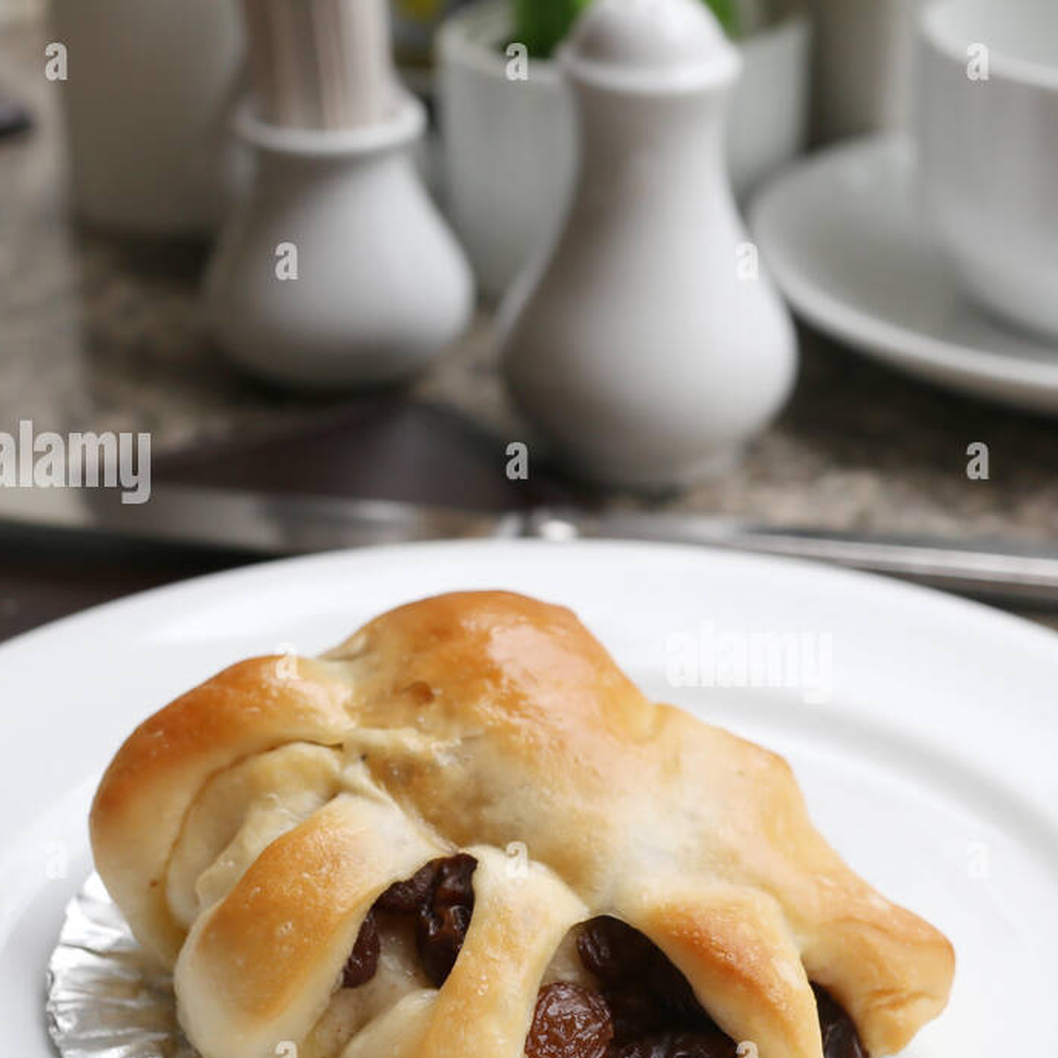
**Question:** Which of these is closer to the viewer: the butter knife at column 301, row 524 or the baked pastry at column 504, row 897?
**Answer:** The baked pastry

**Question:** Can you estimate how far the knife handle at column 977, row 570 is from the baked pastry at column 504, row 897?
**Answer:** 12.3 cm

